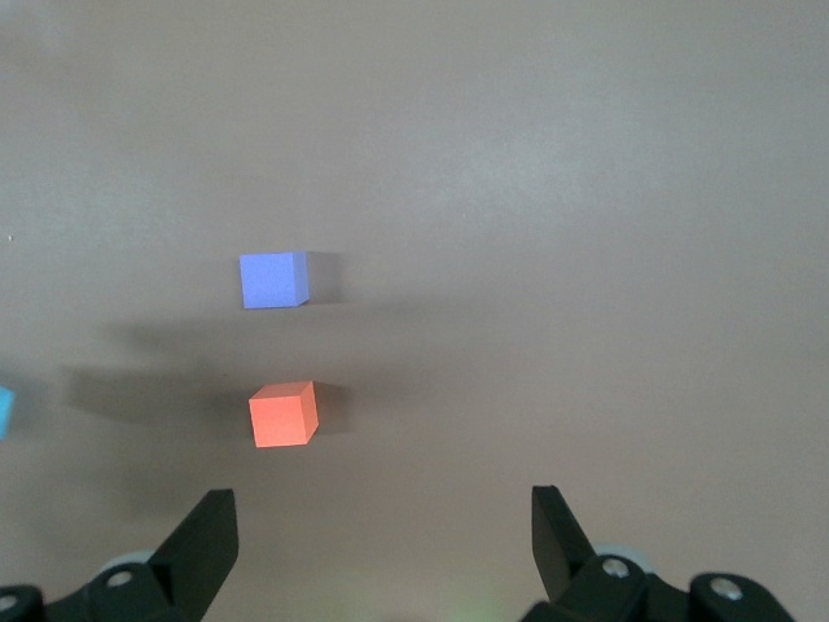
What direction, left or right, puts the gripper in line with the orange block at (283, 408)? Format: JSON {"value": "left"}
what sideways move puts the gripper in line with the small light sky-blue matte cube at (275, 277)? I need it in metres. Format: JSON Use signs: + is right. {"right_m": -0.142}
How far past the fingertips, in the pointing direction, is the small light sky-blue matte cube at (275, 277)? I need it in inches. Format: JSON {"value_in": 15.6}
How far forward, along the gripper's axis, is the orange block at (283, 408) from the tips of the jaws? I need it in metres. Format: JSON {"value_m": 0.410}
